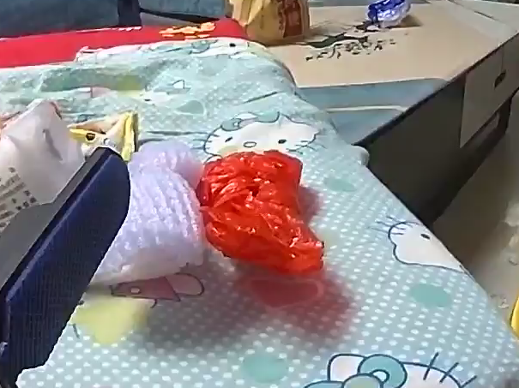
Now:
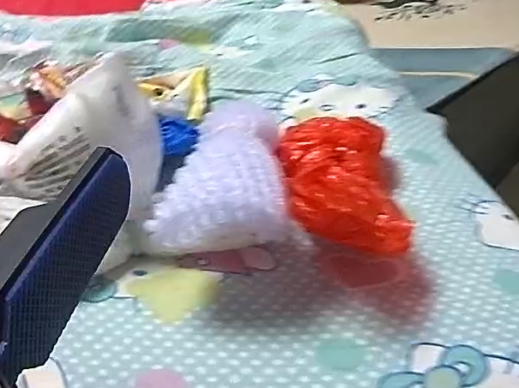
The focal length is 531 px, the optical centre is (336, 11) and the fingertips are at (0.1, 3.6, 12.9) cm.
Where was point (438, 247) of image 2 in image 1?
[355, 267]
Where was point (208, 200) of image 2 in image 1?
[130, 228]
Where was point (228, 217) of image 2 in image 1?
[148, 243]
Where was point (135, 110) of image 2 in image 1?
[65, 151]
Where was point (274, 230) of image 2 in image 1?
[193, 255]
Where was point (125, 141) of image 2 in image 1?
[56, 180]
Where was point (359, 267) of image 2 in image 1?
[280, 288]
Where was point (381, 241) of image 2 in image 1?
[292, 261]
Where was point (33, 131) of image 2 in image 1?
out of view
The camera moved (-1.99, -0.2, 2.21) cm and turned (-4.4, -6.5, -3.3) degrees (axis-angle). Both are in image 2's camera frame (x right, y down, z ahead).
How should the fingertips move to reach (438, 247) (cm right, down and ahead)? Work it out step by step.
In image 1: (355, 267)
Lens distortion: too large to triangulate
Estimated depth ≈ 25.9 cm
Right of the camera ≈ 5.4 cm
Down from the camera ≈ 12.6 cm
Offset = (right, down, depth) - fingertips = (5.4, 12.6, 25.9) - (0.1, 3.6, 12.9) = (5.3, 9.0, 13.0) cm
Between the fingers? no
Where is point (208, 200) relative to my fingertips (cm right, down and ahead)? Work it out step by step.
In image 1: (130, 228)
Lens distortion: too large to triangulate
Estimated depth ≈ 20.6 cm
Right of the camera ≈ -5.3 cm
Down from the camera ≈ 7.8 cm
Offset = (right, down, depth) - fingertips = (-5.3, 7.8, 20.6) - (0.1, 3.6, 12.9) = (-5.4, 4.2, 7.7) cm
Between the fingers? no
